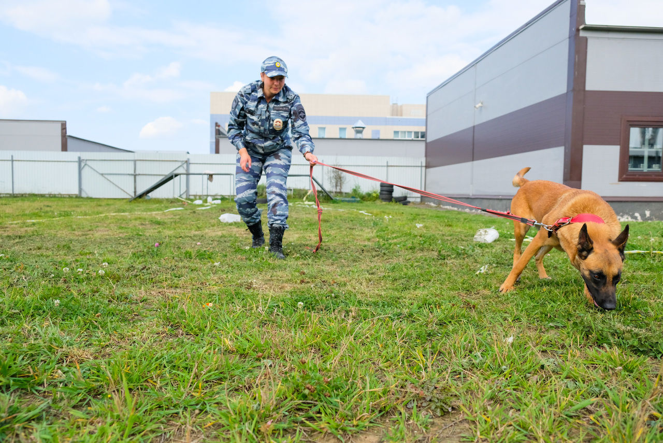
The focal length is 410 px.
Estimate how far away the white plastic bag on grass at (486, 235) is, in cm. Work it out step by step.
Edge pixels: (474, 235), (499, 235)
Real size ≈ 36.3 cm
Size in pixels = 499 − 474 = 25 px
Distance from the camera = focal length × real size / size in pixels = 410 × 36.3 / 25 = 595.3 cm
